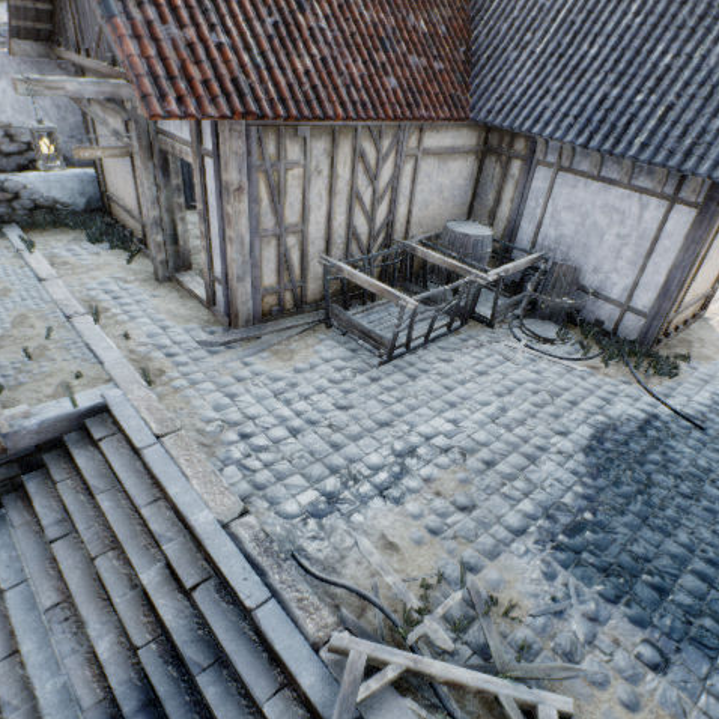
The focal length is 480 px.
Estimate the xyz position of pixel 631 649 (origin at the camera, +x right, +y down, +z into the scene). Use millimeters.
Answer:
(2252, 2400, 3810)

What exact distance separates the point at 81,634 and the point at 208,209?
5.23m

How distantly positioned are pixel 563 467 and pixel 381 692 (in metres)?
3.33

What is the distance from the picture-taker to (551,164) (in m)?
8.29

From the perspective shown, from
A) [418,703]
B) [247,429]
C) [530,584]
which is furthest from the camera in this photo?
[247,429]

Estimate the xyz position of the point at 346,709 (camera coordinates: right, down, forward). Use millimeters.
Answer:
(-80, 2344, 3161)

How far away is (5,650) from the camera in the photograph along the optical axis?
4.65m

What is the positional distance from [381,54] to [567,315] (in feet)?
17.6

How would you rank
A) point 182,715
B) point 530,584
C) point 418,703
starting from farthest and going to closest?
1. point 530,584
2. point 182,715
3. point 418,703

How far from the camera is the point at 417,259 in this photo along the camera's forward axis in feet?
30.7

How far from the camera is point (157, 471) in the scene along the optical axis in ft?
16.3

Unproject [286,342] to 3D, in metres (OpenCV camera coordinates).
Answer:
(-1.08, -0.25, 7.32)

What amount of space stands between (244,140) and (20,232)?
623cm

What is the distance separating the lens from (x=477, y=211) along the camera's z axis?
9.74 m

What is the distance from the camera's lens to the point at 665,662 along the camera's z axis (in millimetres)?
3737

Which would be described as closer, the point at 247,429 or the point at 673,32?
the point at 247,429

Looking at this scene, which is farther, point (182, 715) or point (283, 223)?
point (283, 223)

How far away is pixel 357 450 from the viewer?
5.50 metres

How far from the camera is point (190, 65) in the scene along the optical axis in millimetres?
5524

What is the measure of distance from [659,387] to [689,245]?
2162 mm

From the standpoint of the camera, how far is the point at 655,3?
7061mm

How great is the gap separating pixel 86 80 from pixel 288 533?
636 cm

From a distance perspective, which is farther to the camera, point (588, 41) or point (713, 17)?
point (588, 41)
